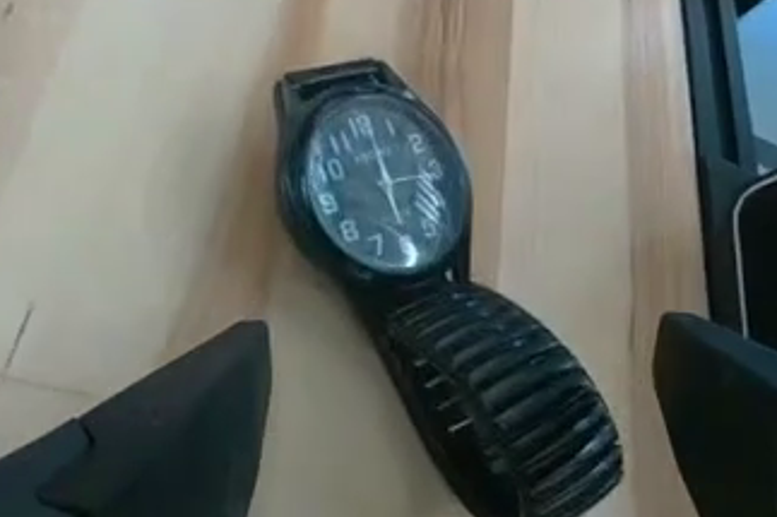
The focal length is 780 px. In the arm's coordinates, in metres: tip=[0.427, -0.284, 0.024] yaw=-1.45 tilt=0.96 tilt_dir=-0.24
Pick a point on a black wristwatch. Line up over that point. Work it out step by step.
Black wristwatch: pixel (434, 321)
Spot straight below the gripper: (436, 371)
Error right in the picture ~ 0.000 m
Error up in the picture ~ 0.008 m
Picture right, in the arm's axes = (cos(yaw), sin(yaw)) = (cos(-1.45), sin(-1.45)) = (0.121, -0.993)
Picture up, in the arm's axes = (-sin(yaw), cos(yaw)) = (0.993, 0.121)
Move = error right * picture right + error up * picture up = 0.000 * (0.121, -0.993) + 0.008 * (0.993, 0.121) = (0.008, 0.001) m
New position = tip + move = (0.427, -0.284) + (0.008, 0.001) = (0.435, -0.283) m
Distance to move = sqrt(0.008**2 + 0.001**2) = 0.008 m
Lined up before the move (within 0.02 m)? 0.008 < 0.02, so yes
